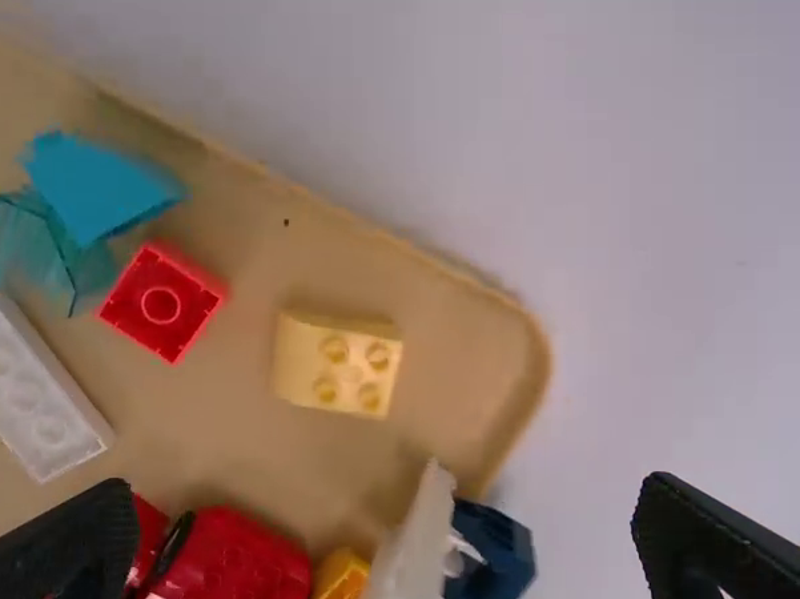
<question>If you subtract the horizontal image position of the pale yellow block near [337, 366] from that of the red block near [164, 302], measured from the left edge, is the result positive?</question>
<answer>no</answer>
<question>Which side of the red block near [164, 302], right or left from the camera's view, can a gripper come in from sideways with no risk of bumping the white brick near [21, 378]?</question>
<answer>right</answer>
<question>If the white brick near [21, 378] were pushed farther away from the gripper in the camera view, which side of the gripper would it end up on, left or right?</question>
<answer>left</answer>
